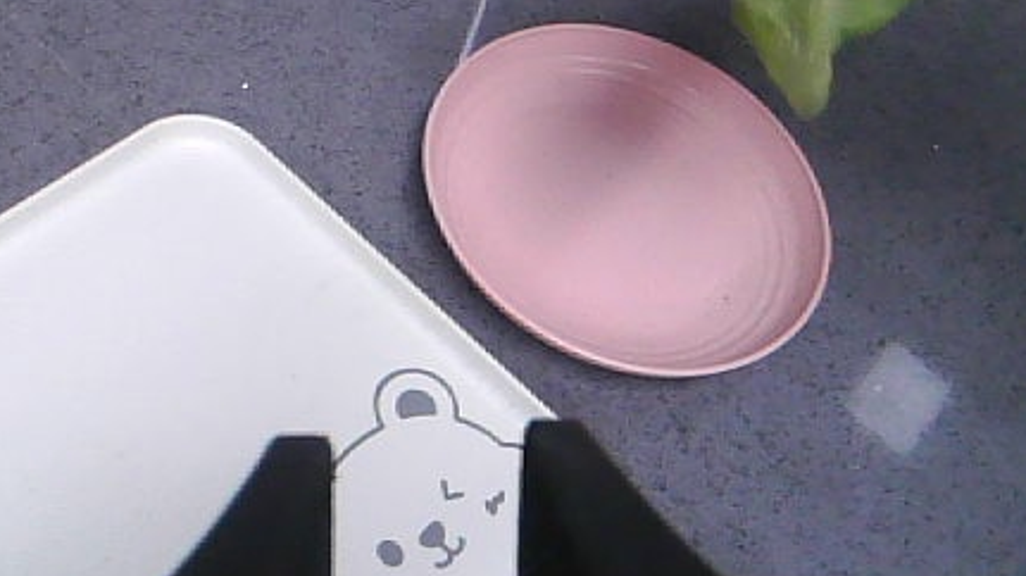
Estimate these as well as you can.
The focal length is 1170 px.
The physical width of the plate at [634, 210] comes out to 19.5 cm.
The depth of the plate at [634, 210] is 55.3 cm.
